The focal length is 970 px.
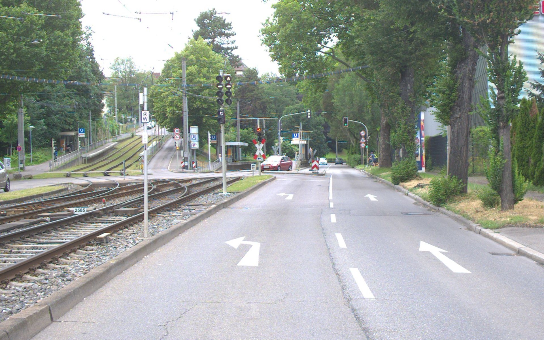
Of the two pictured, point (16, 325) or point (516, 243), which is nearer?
point (16, 325)

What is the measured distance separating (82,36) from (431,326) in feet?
235

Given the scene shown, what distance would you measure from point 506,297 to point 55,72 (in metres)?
68.7

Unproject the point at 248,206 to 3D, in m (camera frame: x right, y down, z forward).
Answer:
(-0.68, 1.23, 30.33)

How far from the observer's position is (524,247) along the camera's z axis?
55.5 feet

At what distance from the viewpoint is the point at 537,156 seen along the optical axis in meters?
38.5

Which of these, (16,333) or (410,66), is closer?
(16,333)

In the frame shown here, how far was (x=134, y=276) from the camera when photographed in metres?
12.3

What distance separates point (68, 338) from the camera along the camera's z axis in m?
8.10

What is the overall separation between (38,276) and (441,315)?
554cm

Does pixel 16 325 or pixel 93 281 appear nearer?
pixel 16 325

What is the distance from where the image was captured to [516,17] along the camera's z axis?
20950mm

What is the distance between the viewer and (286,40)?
216 feet

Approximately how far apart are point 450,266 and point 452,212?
12.4 metres

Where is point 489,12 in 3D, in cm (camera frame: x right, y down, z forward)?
(494, -343, 2185)

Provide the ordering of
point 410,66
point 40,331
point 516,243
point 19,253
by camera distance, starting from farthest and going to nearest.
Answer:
point 410,66
point 516,243
point 19,253
point 40,331

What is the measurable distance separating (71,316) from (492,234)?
12.5m

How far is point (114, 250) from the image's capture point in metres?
16.0

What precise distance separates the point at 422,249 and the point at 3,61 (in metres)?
58.4

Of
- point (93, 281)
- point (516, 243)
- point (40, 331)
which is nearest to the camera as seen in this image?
point (40, 331)

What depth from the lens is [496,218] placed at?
21754mm

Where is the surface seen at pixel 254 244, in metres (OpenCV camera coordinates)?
(-0.29, 1.39, 17.47)

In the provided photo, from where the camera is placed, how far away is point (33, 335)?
25.5 ft
